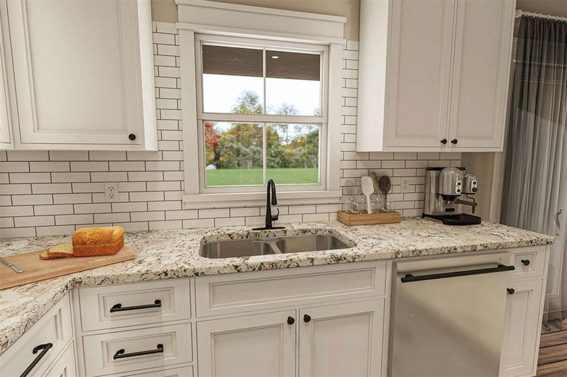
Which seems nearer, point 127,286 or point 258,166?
point 127,286

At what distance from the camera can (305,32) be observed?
2.02m

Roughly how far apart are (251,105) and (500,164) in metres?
2.03

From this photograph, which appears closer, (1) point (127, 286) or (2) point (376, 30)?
(1) point (127, 286)

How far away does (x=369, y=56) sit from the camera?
6.59 feet

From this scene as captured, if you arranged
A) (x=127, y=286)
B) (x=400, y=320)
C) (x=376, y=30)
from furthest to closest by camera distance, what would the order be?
(x=376, y=30)
(x=400, y=320)
(x=127, y=286)

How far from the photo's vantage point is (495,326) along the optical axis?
1.74m

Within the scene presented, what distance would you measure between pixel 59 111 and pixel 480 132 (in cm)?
239

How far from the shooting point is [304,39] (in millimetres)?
2020

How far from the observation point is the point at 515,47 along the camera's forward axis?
234cm

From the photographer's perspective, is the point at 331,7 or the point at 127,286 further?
the point at 331,7

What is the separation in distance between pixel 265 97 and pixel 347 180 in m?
0.81

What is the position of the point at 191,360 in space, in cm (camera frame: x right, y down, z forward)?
(-41, 78, 140)

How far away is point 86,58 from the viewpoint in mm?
1446

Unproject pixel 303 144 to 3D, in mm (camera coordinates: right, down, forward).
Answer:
(146, -312, 2217)

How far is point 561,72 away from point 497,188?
100 centimetres

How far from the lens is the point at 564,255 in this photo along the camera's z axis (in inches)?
103

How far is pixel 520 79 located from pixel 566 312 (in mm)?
2020

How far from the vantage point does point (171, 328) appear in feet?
4.43

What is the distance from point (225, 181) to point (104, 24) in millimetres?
1072

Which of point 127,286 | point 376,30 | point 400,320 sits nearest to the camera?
point 127,286

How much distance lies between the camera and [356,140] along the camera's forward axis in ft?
7.22

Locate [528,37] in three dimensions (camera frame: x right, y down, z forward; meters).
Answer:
(1.83, -1.13, 2.32)
